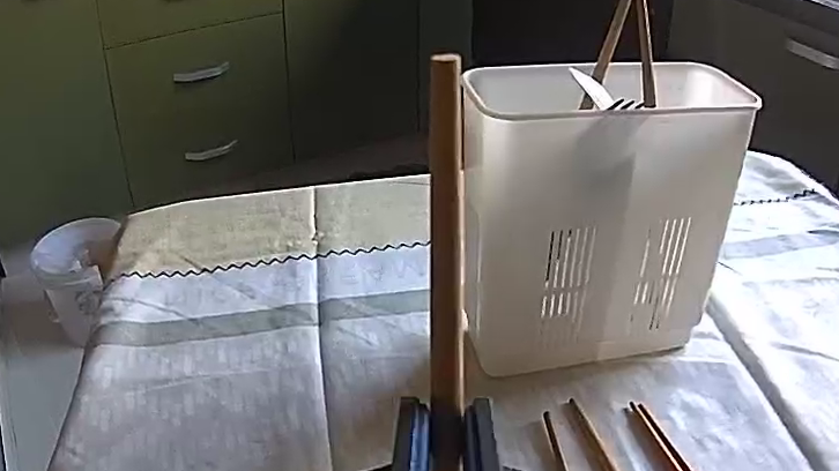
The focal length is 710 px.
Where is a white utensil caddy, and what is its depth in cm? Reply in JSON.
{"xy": [610, 243], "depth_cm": 35.1}
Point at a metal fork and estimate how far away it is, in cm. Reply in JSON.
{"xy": [611, 103], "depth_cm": 33.1}
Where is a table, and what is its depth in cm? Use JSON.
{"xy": [217, 369], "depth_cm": 39.5}
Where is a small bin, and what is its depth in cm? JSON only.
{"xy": [73, 277], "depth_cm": 137.1}
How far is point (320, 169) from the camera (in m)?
2.048
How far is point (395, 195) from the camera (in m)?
0.568
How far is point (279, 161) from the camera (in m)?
1.964
